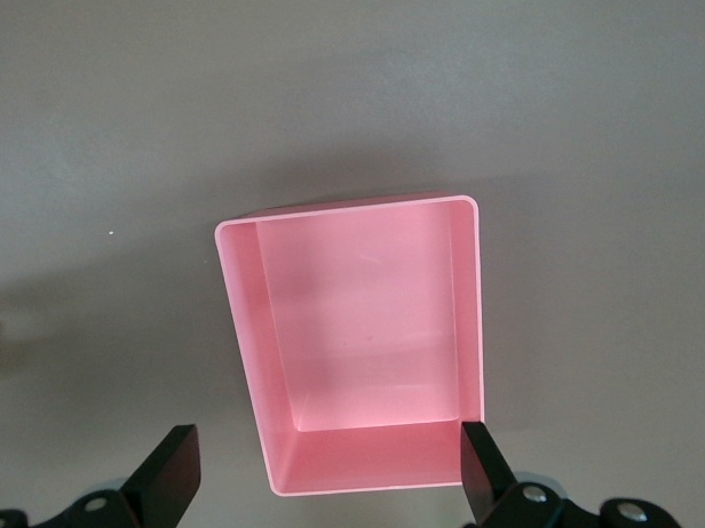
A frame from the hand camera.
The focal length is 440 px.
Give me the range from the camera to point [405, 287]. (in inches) Roughly 20.6 inches from the viewpoint.
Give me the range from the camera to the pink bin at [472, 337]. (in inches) Roughly 18.2 inches from the viewpoint.
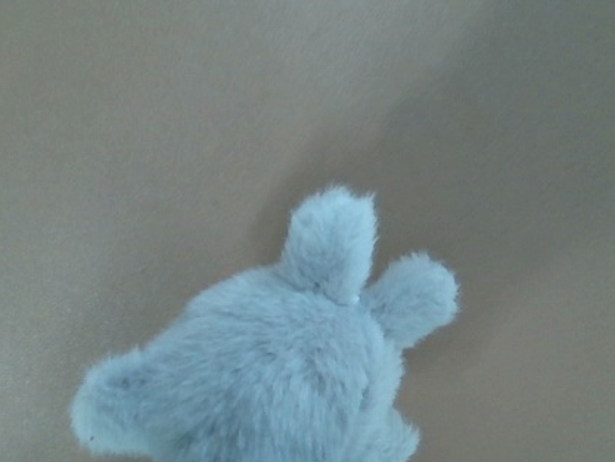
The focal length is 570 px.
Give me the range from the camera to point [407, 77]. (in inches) Roughly 8.3 inches from the viewpoint.
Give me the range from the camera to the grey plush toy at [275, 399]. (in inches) Roughly 4.8 inches from the viewpoint.
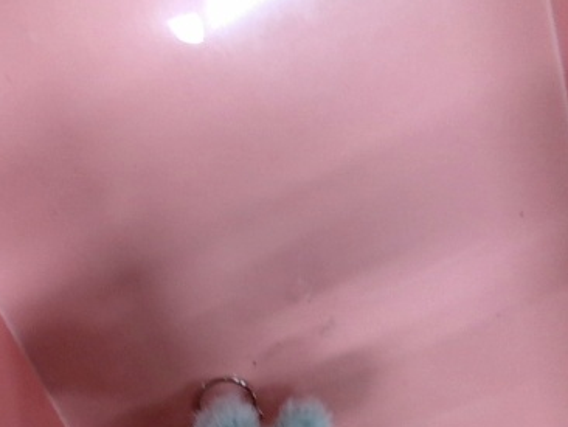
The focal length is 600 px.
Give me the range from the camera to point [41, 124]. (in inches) Roughly 8.0 inches from the viewpoint.
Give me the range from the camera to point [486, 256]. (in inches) Roughly 9.3 inches from the viewpoint.
